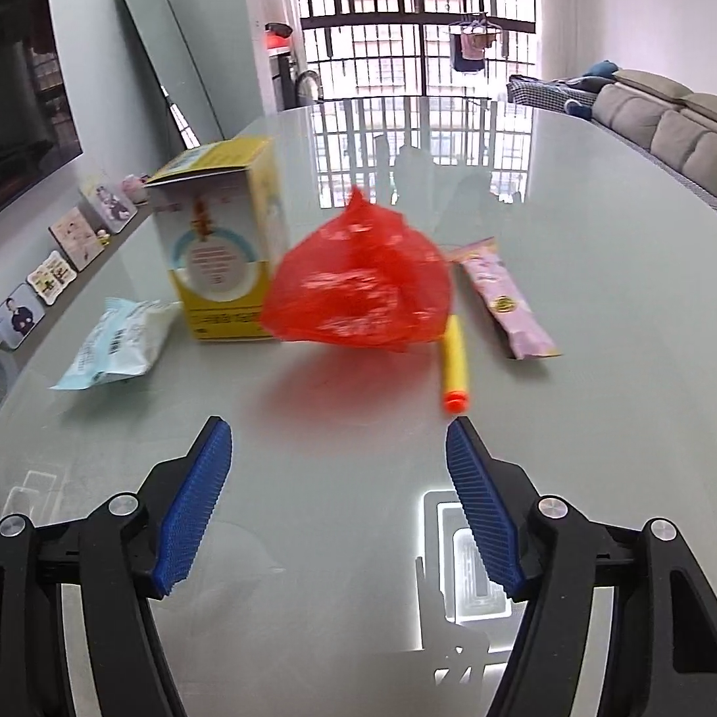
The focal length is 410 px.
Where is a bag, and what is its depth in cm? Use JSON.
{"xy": [367, 279], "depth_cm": 18.2}
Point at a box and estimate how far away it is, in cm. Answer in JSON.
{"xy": [217, 199], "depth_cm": 20.1}
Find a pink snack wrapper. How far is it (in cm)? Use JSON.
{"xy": [480, 259], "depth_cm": 28.7}
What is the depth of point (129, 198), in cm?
144.9
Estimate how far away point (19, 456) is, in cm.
20.4
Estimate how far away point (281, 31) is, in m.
2.541
